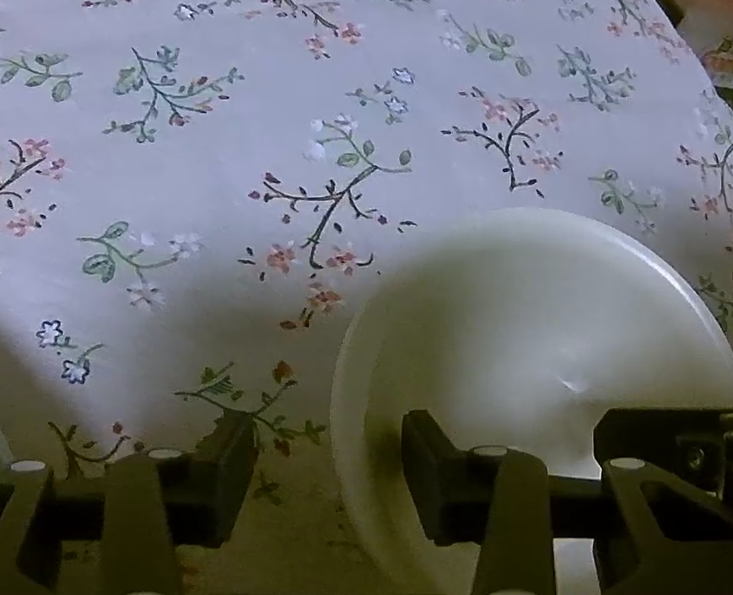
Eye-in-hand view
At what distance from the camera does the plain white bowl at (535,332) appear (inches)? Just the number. 7.2
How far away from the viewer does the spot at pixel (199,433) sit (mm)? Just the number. 177
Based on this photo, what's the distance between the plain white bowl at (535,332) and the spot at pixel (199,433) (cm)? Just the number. 10.4
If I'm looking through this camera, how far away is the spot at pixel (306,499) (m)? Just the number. 0.176
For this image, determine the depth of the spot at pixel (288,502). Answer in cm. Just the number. 17.4
